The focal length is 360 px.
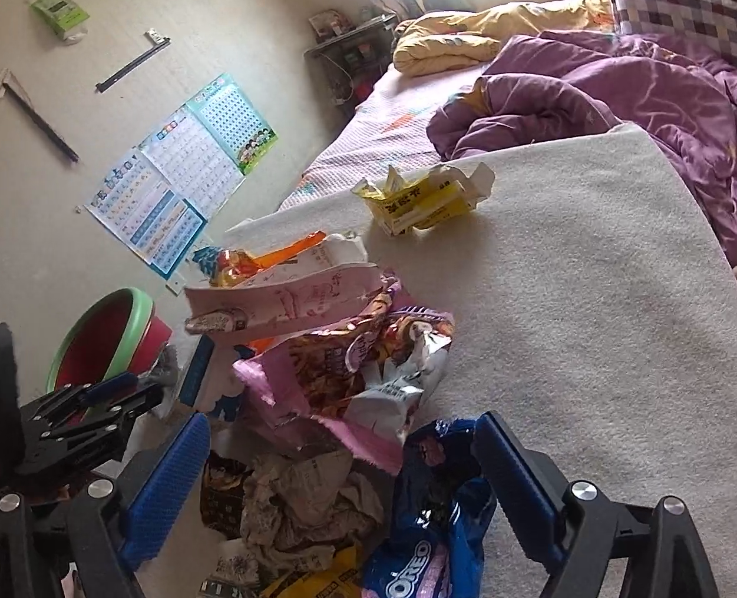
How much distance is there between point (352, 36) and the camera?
2.278 meters

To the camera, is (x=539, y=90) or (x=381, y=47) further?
(x=381, y=47)

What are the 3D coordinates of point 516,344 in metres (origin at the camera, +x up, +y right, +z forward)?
(-0.027, 0.091, 0.208)

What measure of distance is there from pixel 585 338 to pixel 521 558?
5.03 inches

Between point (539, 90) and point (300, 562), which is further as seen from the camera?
point (539, 90)

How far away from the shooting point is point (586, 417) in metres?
0.162

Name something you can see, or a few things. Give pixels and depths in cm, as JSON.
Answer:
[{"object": "pink bag", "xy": [340, 369], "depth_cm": 15.4}, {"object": "blue biscuit bag", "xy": [435, 547], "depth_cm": 14.2}, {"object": "bin", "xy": [105, 339], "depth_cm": 46.9}]

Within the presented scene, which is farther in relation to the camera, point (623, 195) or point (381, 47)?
point (381, 47)

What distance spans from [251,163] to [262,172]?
0.096m

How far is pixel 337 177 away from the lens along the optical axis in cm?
115.2

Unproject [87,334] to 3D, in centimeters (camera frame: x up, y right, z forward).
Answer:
(-5.1, -44.5, 44.7)

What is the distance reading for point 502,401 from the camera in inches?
7.50

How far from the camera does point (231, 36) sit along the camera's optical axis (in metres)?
1.749

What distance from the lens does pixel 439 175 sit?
0.871 feet

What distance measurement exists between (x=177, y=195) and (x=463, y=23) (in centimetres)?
170.0

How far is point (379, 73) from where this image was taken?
8.235ft

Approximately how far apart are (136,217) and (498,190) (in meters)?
1.685

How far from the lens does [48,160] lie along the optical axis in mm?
1014
